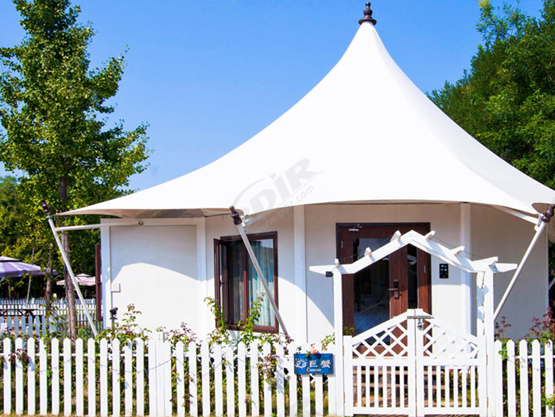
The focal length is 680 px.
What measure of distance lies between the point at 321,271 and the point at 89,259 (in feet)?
65.3

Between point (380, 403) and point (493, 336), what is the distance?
153 centimetres

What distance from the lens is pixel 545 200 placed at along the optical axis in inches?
398

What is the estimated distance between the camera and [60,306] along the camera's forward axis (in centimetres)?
1928

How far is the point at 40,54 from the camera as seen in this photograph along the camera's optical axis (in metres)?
14.2

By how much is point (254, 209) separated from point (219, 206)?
24.9 inches

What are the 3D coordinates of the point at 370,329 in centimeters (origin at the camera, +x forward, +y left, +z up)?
(771, -105, -136)

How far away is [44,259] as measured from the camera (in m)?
27.0

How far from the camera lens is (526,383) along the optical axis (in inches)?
301

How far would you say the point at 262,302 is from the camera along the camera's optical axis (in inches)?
407

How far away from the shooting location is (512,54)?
67.2 ft

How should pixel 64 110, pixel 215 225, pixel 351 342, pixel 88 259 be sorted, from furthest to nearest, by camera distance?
pixel 88 259, pixel 64 110, pixel 215 225, pixel 351 342

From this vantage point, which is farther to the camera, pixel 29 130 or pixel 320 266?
pixel 29 130

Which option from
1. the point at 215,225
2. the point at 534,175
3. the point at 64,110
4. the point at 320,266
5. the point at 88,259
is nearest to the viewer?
the point at 320,266

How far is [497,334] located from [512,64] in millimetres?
13070

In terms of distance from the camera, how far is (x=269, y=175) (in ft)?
32.6

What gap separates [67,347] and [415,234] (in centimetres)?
435

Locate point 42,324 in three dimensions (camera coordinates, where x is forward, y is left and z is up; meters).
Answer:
(15.14, 5.25, -2.58)

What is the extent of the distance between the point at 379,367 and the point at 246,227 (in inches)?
103

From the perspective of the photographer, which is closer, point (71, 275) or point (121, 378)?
point (121, 378)

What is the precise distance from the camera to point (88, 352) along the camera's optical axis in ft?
26.2

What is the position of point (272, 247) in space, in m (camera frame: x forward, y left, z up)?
(10.10, 0.08, -0.57)

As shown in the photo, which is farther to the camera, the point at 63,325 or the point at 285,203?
the point at 63,325
